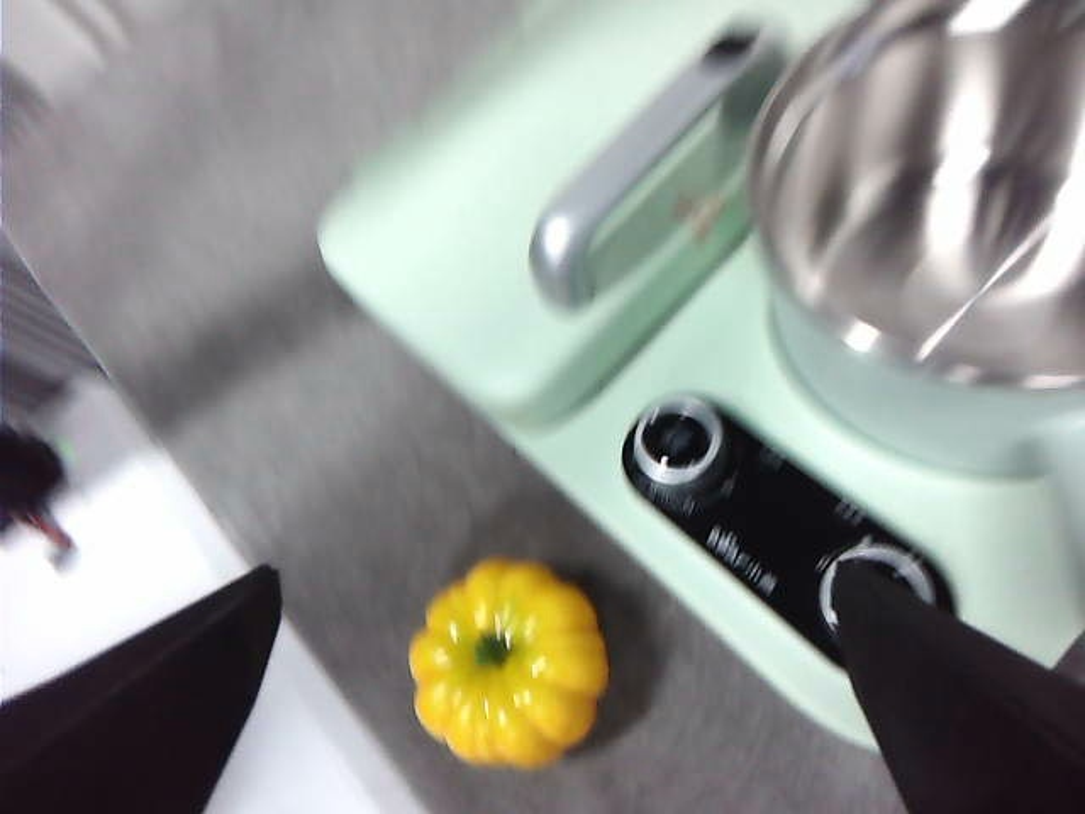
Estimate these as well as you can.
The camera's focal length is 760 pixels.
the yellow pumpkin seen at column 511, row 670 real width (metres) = 0.080
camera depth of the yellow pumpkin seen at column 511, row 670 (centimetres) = 29.3
